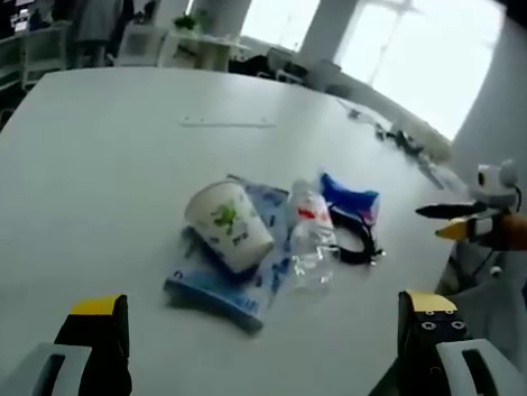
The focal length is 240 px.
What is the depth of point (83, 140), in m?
0.349
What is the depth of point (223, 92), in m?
0.782
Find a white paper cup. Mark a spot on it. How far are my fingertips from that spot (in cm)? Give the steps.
Where the fingertips would meet: pixel (251, 287), depth: about 12.4 cm
White paper cup: pixel (222, 213), depth: about 22.9 cm
Forward = object depth - fingertip depth = 22.9 - 12.4 = 10.5 cm
Right of the fingertips: about -3.0 cm
Down from the fingertips: about -3.3 cm
Total distance = sqrt(forward^2 + right^2 + down^2) = sqrt(10.5^2 + (-3.0)^2 + (-3.3)^2) = 11.4 cm
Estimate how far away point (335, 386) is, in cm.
17.6
